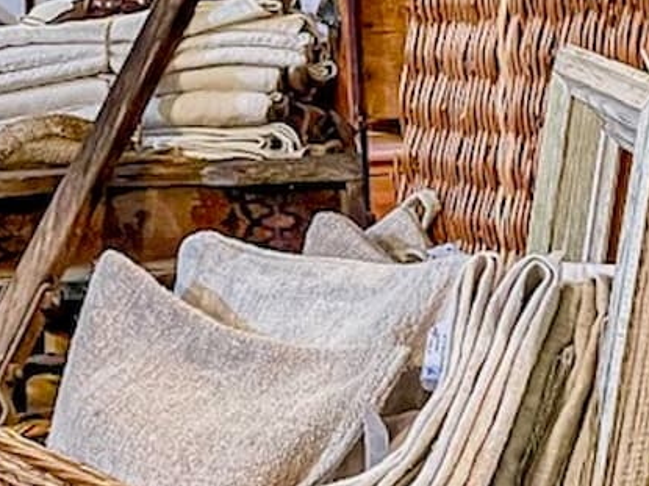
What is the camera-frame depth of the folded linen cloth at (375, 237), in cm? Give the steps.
Opposite edges: (303, 242), (433, 224)
True size across the view ~ 9.3 cm
Size in the image = sqrt((433 - 303)**2 + (242 - 224)**2) = 131 px
Focal length ~ 2120 px
Depth = focal length * true size / size in the image = 2120 * 9.3 / 131 = 150.5 cm
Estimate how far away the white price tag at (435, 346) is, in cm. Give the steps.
Opposite edges: (444, 309), (428, 394)
True size across the view ~ 4.7 cm
Size in the image = sqrt((444 - 428)**2 + (394 - 309)**2) = 86 px
Depth = focal length * true size / size in the image = 2120 * 4.7 / 86 = 115.9 cm
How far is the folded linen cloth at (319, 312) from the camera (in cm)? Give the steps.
Opposite edges: (184, 243), (423, 357)
True size across the view ~ 16.6 cm
Size in the image = sqrt((423 - 184)**2 + (357 - 243)**2) = 265 px
Depth = focal length * true size / size in the image = 2120 * 16.6 / 265 = 132.8 cm
